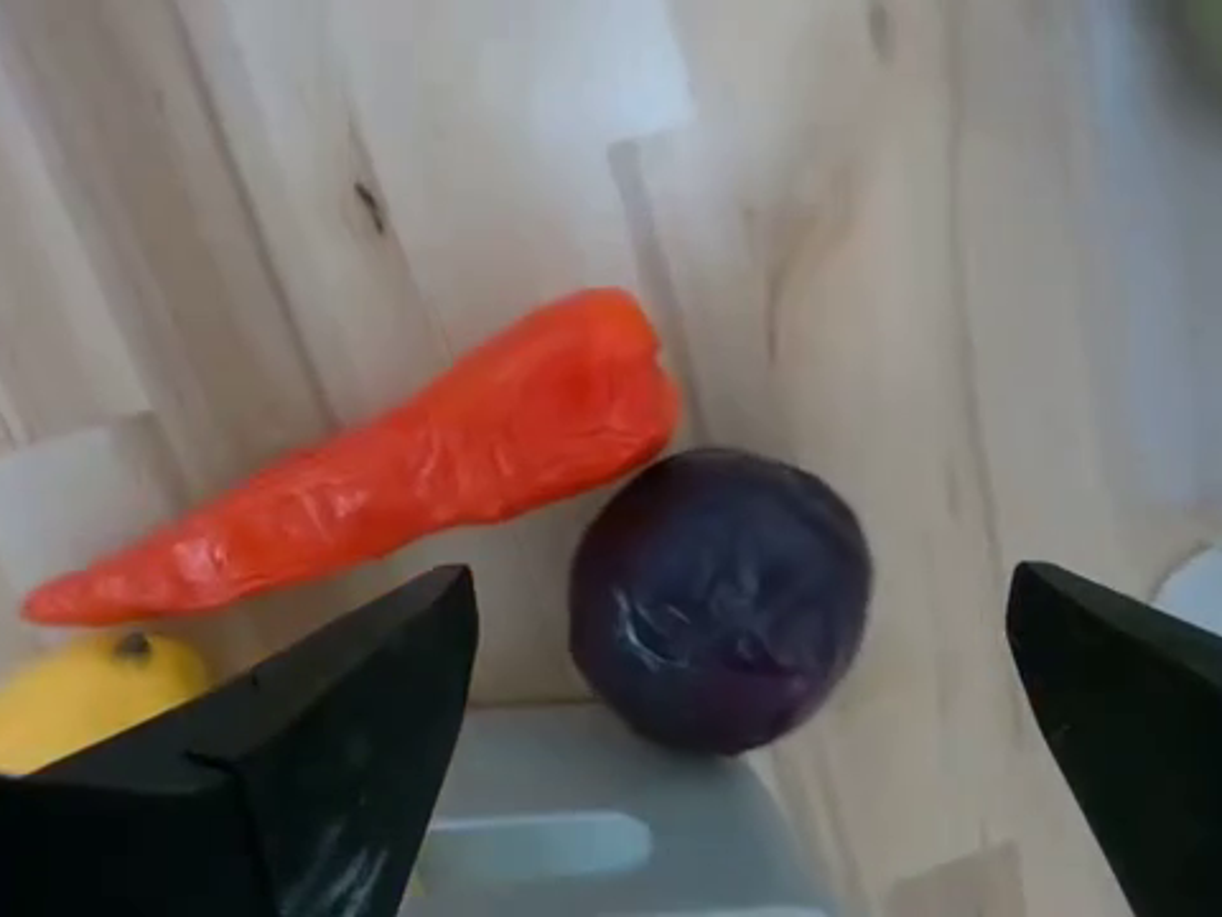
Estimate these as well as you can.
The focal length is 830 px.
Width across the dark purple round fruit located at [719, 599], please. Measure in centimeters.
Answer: 6 centimeters
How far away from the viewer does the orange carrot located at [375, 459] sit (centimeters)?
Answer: 16 centimeters
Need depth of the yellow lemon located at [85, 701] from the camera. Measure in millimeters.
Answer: 157 millimeters
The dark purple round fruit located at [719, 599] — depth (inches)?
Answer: 6 inches
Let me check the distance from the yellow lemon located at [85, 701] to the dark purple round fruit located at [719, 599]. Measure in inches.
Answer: 5 inches
